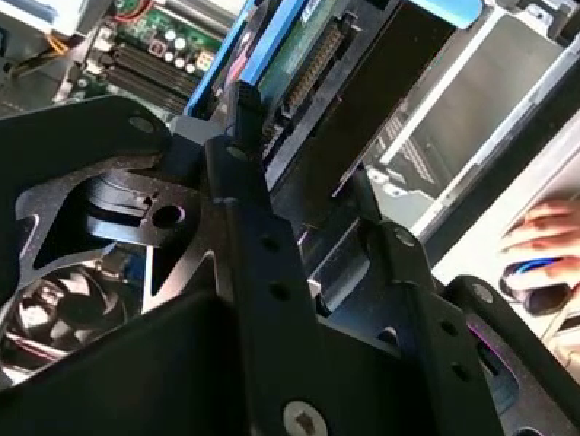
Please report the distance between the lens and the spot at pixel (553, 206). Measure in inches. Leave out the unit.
22.1
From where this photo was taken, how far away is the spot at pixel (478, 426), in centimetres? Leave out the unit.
8.1
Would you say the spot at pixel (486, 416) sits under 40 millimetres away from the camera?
no
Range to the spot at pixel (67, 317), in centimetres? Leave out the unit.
44.9
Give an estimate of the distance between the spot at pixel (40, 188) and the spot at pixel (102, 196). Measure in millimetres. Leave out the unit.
21
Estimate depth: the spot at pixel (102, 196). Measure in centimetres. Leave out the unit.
10.4
